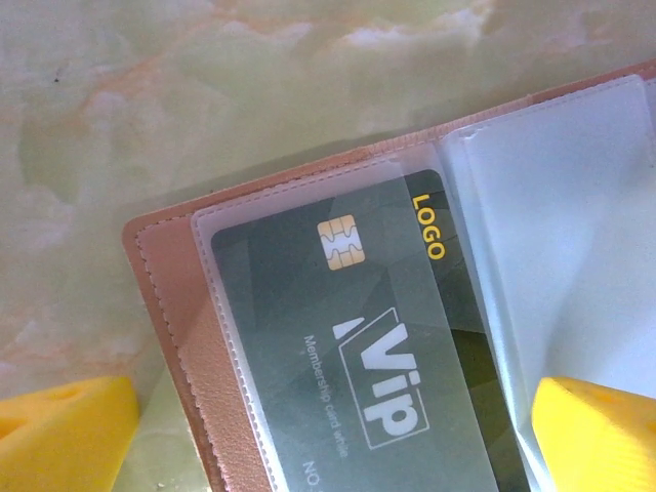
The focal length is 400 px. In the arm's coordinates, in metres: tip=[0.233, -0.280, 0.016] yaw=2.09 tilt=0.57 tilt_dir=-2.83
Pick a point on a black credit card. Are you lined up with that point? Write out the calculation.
Black credit card: pixel (349, 338)
Where the gripper would land: (332, 371)
Error right in the picture ≈ 0.003 m
Error up in the picture ≈ 0.009 m
Picture right, in the arm's axes = (cos(yaw), sin(yaw)) = (cos(2.09), sin(2.09)) = (-0.496, 0.868)
Picture up, in the arm's axes = (-sin(yaw), cos(yaw)) = (-0.868, -0.496)
Move = error right * picture right + error up * picture up = 0.003 * (-0.496, 0.868) + 0.009 * (-0.868, -0.496) = (-0.009, -0.002) m
Target = tip + move = (0.233, -0.280) + (-0.009, -0.002) = (0.224, -0.282) m
Distance to move = sqrt((-0.009)^2 + (-0.002)^2) = 0.009 m
Lined up (within 0.02 m)? 0.009 < 0.02, so yes
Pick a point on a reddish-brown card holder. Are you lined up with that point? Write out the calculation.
Reddish-brown card holder: pixel (173, 308)
Where the gripper would land: (332, 371)
Error right in the picture ≈ -0.036 m
Error up in the picture ≈ 0.015 m
Picture right, in the arm's axes = (cos(yaw), sin(yaw)) = (cos(2.09), sin(2.09)) = (-0.496, 0.868)
Picture up, in the arm's axes = (-sin(yaw), cos(yaw)) = (-0.868, -0.496)
Move = error right * picture right + error up * picture up = -0.036 * (-0.496, 0.868) + 0.015 * (-0.868, -0.496) = (0.005, -0.039) m
Target = tip + move = (0.233, -0.280) + (0.005, -0.039) = (0.238, -0.319) m
Distance to move = sqrt(0.005^2 + (-0.039)^2) = 0.039 m
Lined up (within 0.02 m)? 0.039 >= 0.02, so no
